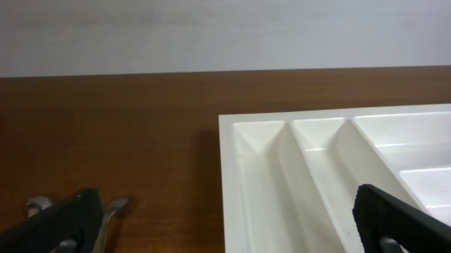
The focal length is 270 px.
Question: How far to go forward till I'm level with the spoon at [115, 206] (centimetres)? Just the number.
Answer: 14.2

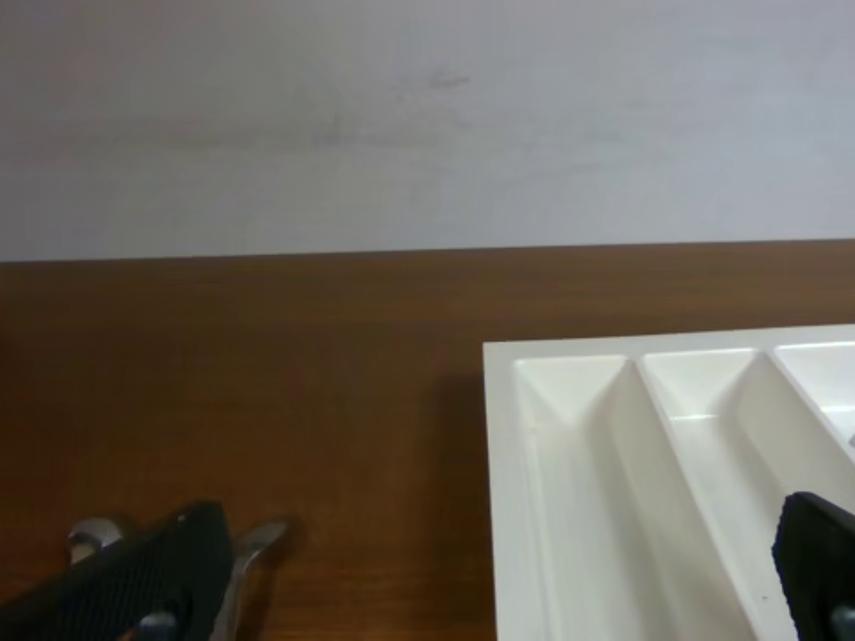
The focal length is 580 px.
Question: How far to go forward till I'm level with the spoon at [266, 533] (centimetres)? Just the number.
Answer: 14.7

